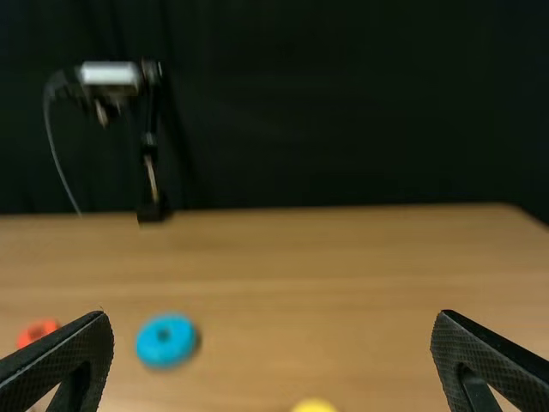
Report the depth value at the surface at 132,75. Roughly is fine.
48 centimetres.
Can you measure the surface at 132,75 to the surface at 70,398? Roughly is fine.
49 centimetres.
Could you estimate how far the surface at 70,398 is from the camera? Roughly is fine.
8 centimetres.
From where this photo was taken, how far away is the surface at 277,72? Roughly is fine.
66 centimetres.
Camera-to-surface at 129,87 range? Roughly is fine.
49 centimetres.
Of the surface at 348,311 and the surface at 267,214, which is a longer way from the camera?
The surface at 267,214.
Is the surface at 278,18 less than 120 centimetres away from where the picture was taken?
Yep.
Measure the straight-line distance from the surface at 277,72 to the surface at 278,18. Roughly is fine.
10 centimetres.
